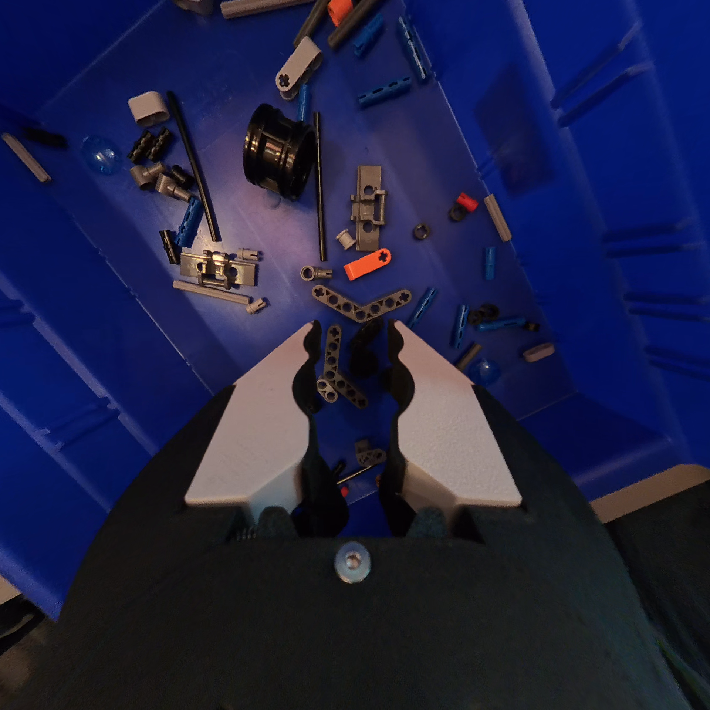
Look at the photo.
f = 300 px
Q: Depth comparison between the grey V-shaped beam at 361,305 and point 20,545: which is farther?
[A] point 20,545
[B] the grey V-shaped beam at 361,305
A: B
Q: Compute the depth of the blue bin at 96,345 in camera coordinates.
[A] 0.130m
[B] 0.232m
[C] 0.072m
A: A
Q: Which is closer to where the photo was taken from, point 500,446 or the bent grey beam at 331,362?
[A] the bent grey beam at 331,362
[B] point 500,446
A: B
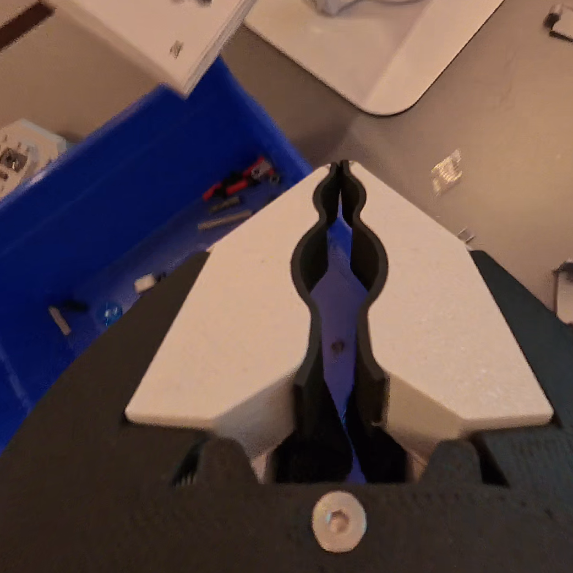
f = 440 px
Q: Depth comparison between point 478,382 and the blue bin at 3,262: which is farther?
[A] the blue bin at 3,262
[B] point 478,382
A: A
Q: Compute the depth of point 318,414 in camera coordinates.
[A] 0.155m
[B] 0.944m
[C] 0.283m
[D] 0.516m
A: C
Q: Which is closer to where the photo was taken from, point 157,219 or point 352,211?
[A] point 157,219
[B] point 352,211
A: B
